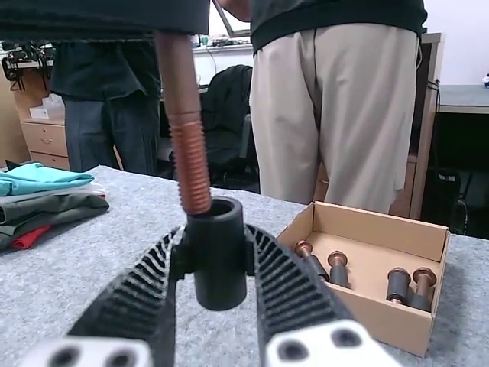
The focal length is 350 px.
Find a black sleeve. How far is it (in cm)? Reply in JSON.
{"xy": [219, 253], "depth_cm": 12.1}
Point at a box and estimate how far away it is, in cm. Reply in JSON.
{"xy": [374, 306], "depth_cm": 27.2}
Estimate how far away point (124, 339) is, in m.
0.080
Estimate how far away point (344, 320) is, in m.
0.083
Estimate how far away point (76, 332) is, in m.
0.079
